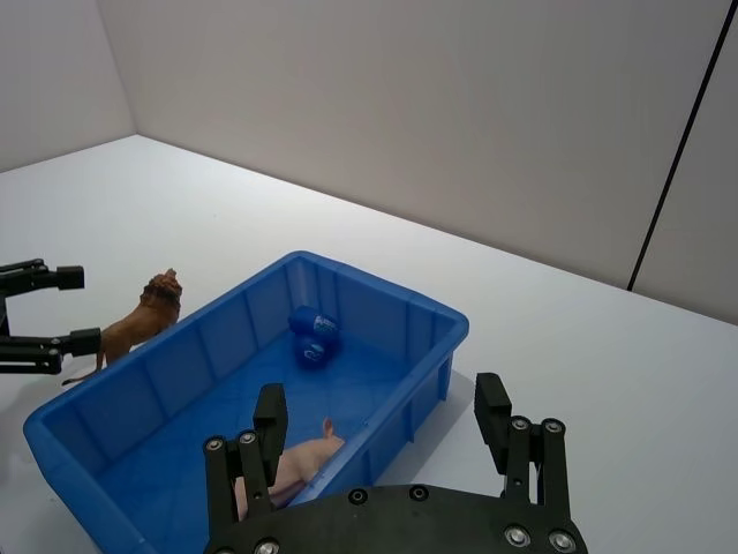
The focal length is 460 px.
Q: Can you tell me which is farther away, pixel [366, 537] or pixel [604, 224]?
A. pixel [366, 537] B. pixel [604, 224]
A: B
Q: How far would I have to move to get from pixel [68, 111] to pixel [73, 238] in a straight line?
A. 1.578 metres B. 0.786 metres C. 0.195 metres D. 0.392 metres
A: D
Q: Has pixel [472, 22] got more than 1.1 metres of space between it and the camera?
A. Yes B. No
A: B
Q: the camera and pixel [597, 137] more than 1 metre apart?
A. Yes B. No
A: B
Q: How far does pixel [604, 224] sit from pixel [472, 22]?
A. 0.243 metres B. 0.128 metres
A: A
Q: ok so pixel [332, 254] and pixel [68, 111], which one is further away from the camera in this shot
A. pixel [332, 254] B. pixel [68, 111]
A: B
